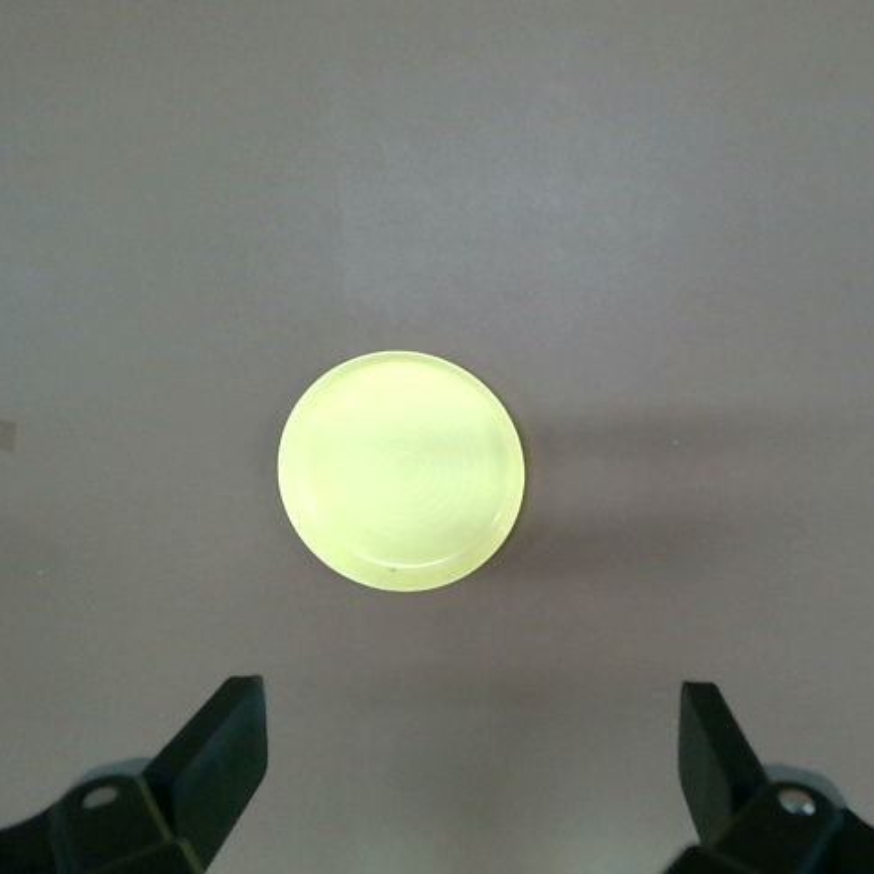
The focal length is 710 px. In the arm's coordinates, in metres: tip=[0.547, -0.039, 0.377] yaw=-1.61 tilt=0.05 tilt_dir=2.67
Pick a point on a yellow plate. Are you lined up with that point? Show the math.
Yellow plate: at (401, 463)
Where the gripper would land: (515, 440)
Offset right in the image ≈ -0.089 m
Offset up in the image ≈ -0.019 m
Image right, in the arm's axes = (cos(yaw), sin(yaw)) = (cos(-1.61), sin(-1.61)) = (-0.039, -0.999)
Image up, in the arm's axes = (-sin(yaw), cos(yaw)) = (0.999, -0.039)
Move = offset right * image right + offset up * image up = -0.089 * (-0.039, -0.999) + (-0.019) * (0.999, -0.039) = (-0.016, 0.090) m
New position = tip + move = (0.547, -0.039) + (-0.016, 0.090) = (0.531, 0.051) m
Length of the move = sqrt((-0.016)^2 + 0.090^2) = 0.091 m
Lined up (within 0.02 m)? 0.091 >= 0.02, so no
